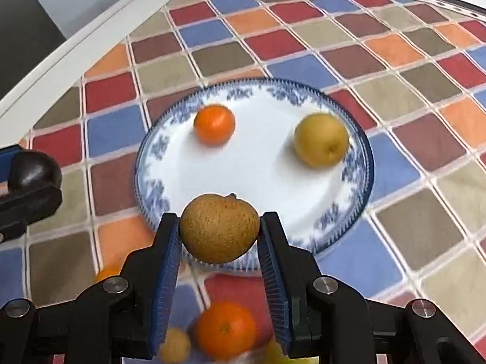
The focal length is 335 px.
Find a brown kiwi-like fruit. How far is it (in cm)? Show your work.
Pixel: (220, 229)
Endpoints: (219, 194), (219, 265)
Span in the image = 265 - 194 = 71 px
Physical span ≈ 2.5 cm
Depth = focal length · physical span / span in the image = 335 · 2.5 / 71 = 11.8 cm
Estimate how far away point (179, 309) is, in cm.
22.5
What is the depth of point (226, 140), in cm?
32.8
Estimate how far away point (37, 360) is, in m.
0.055
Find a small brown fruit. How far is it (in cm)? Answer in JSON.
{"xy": [174, 345], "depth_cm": 18.7}
